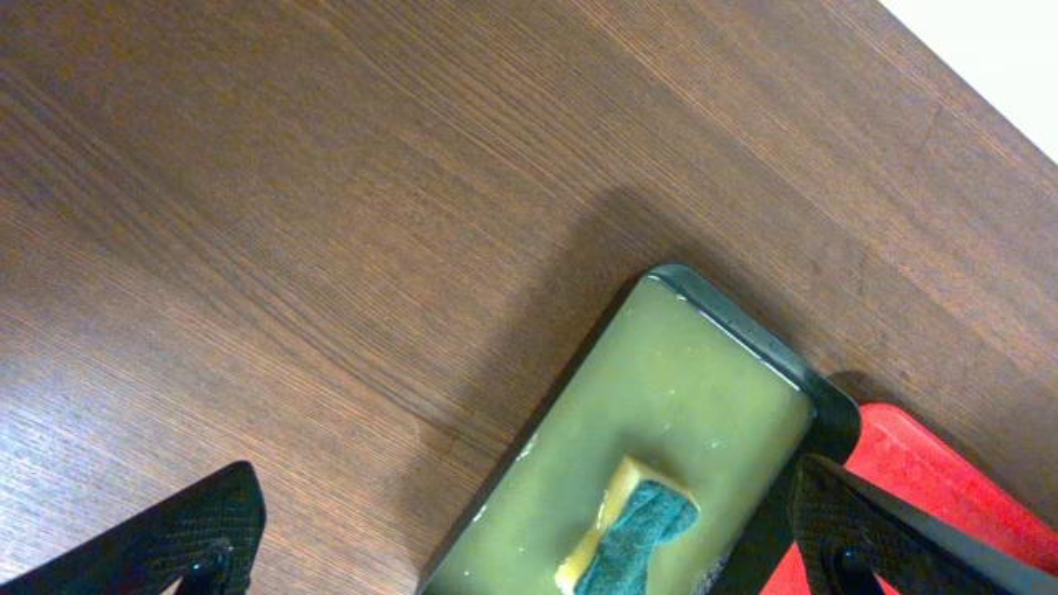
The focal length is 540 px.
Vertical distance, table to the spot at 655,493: 0.027 m.
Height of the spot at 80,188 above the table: 0.000 m.
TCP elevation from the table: 0.239 m.
